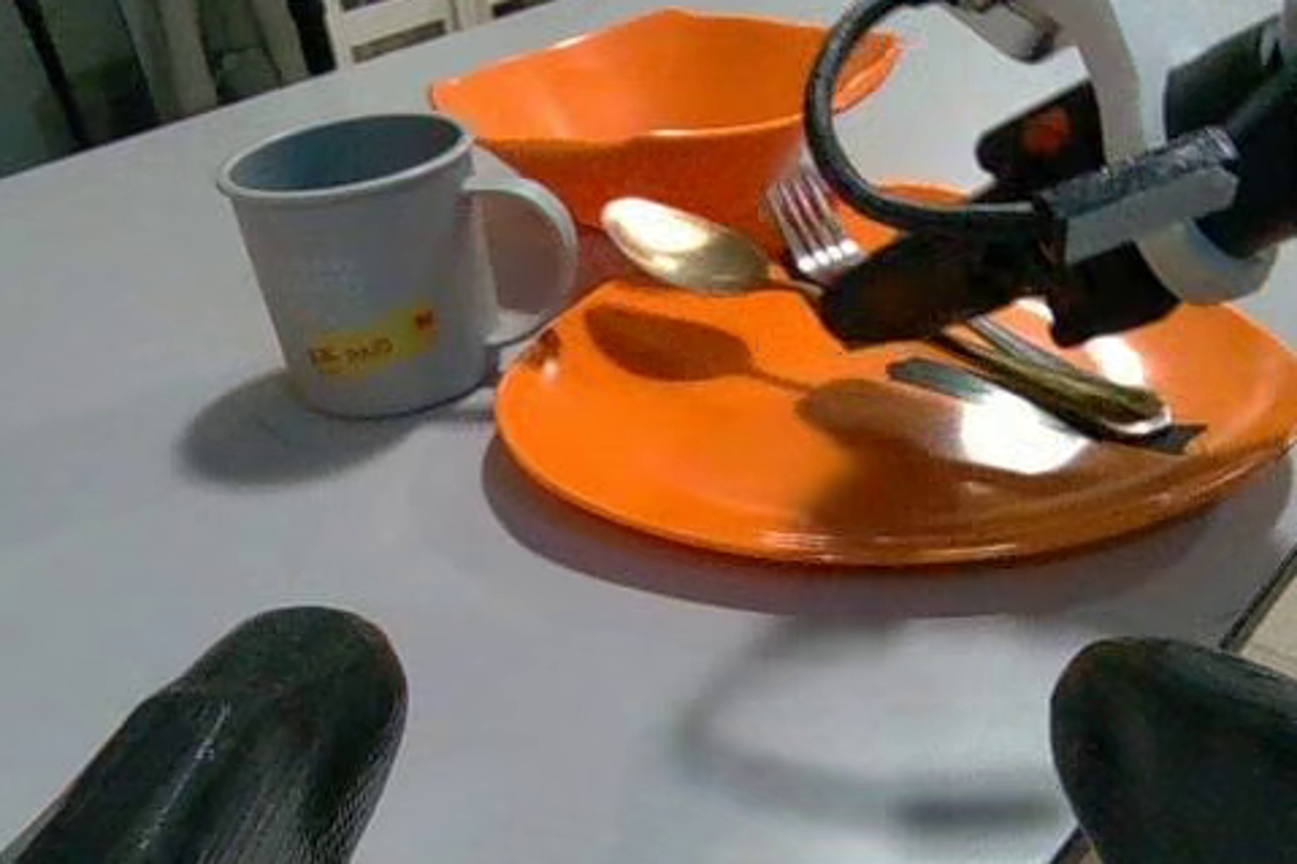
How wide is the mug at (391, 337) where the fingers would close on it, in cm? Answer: 9.6 cm
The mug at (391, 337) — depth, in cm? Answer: 34.6 cm
